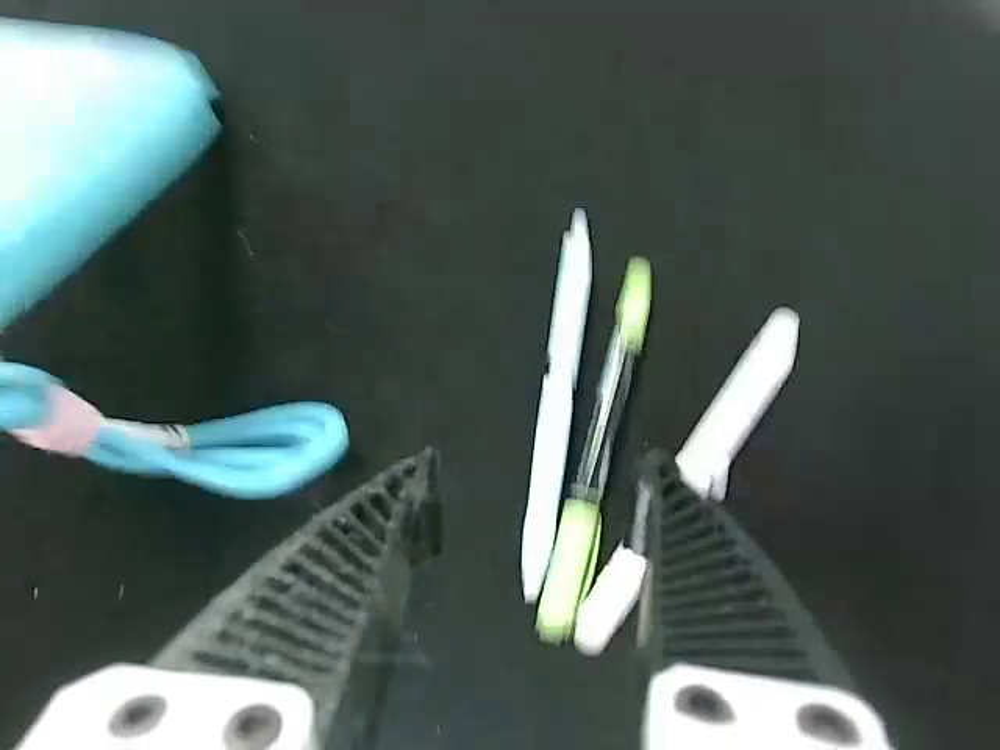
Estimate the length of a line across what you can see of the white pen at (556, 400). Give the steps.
Physical size ≈ 14.5 cm
Edge pixels: (529, 602), (583, 209)
Size in the image = √((583 − 529)² + (602 − 209)²) = 397 px
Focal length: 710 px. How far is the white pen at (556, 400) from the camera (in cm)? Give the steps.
Distance from the camera = focal length × physical size ÷ size in the image = 710 × 14.5 ÷ 397 = 25.9 cm
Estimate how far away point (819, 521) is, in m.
0.25
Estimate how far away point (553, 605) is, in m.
0.24
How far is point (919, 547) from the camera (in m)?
0.25
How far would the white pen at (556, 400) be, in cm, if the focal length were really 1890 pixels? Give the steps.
Distance from the camera = focal length × physical size ÷ size in the image = 1890 × 14.5 ÷ 397 = 69.0 cm
